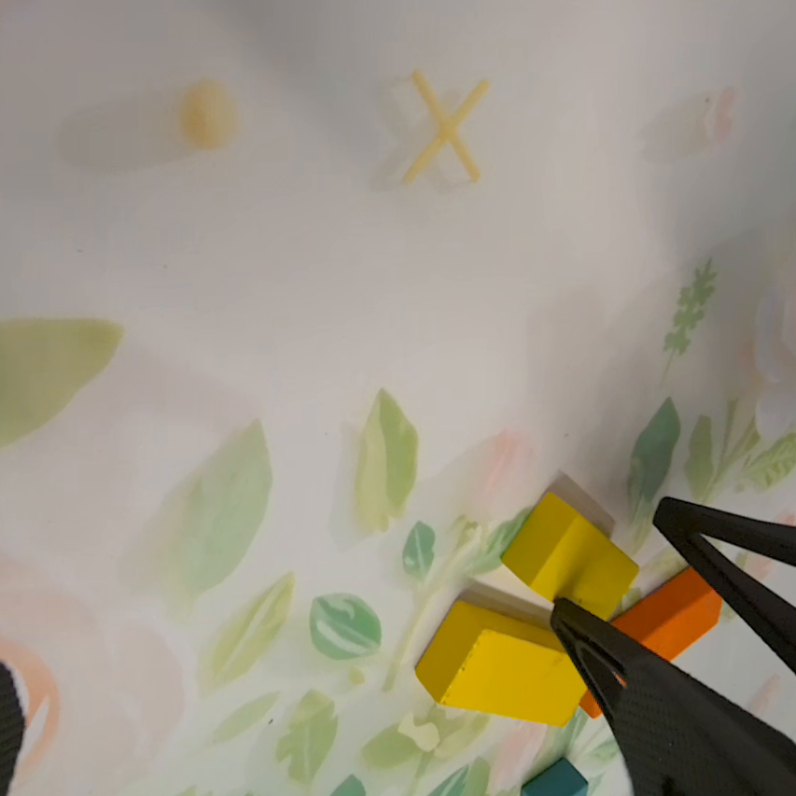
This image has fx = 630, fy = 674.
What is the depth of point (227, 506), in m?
0.159
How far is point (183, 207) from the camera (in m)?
0.130
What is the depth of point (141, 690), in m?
0.165
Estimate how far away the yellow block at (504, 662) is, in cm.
22.3
